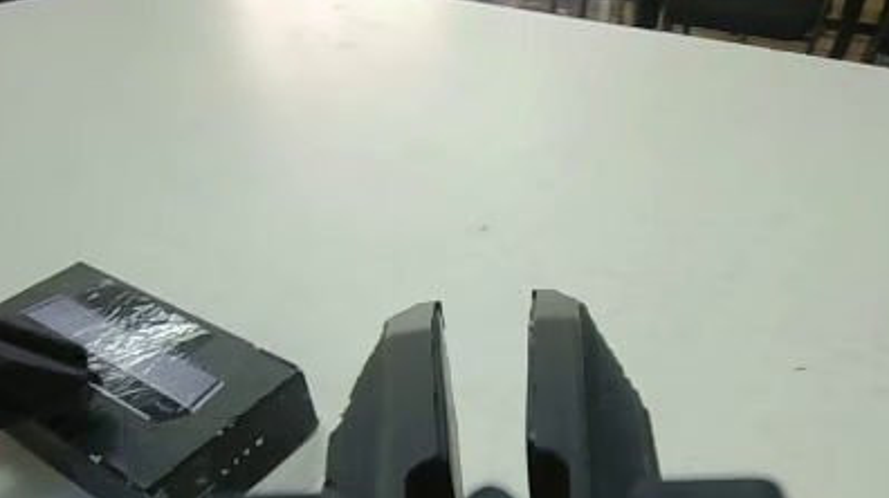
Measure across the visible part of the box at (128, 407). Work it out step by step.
Actual size ≈ 6.0 cm
Opposite edges: (78, 483), (190, 315)
Size in pixels = √((190 − 78)² + (483 − 315)²) = 202 px
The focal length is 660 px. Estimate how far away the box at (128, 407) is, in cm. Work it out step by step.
Distance from the camera = focal length × actual size / size in pixels = 660 × 6.0 / 202 = 19.6 cm
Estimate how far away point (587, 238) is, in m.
0.309
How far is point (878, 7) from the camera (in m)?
2.237
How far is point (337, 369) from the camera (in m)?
0.237
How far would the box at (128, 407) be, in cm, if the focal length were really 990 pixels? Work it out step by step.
Distance from the camera = focal length × actual size / size in pixels = 990 × 6.0 / 202 = 29.4 cm
